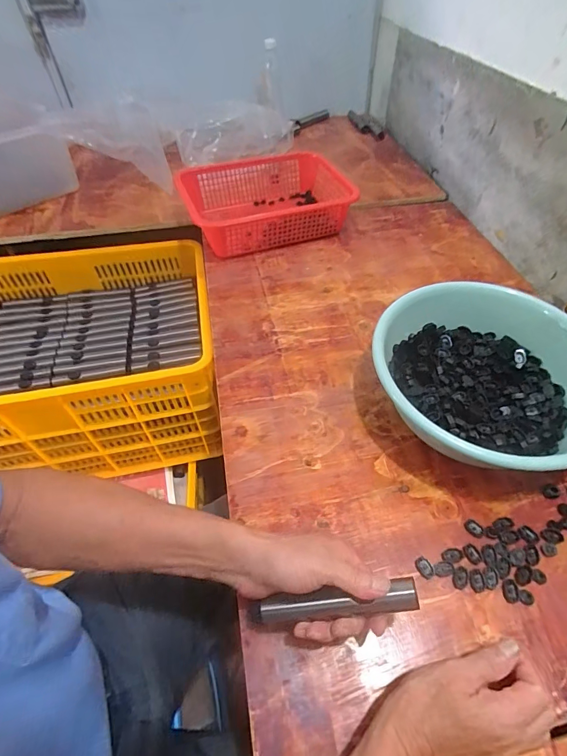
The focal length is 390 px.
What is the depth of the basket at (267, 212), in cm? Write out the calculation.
Endpoints: (188, 215), (357, 190)
Actual span ≈ 36.4 cm
Apparent span = √((357 - 188)² + (215 - 190)²) = 171 px
Depth = focal length · actual span / apparent span = 390 · 36.4 / 171 = 83.0 cm
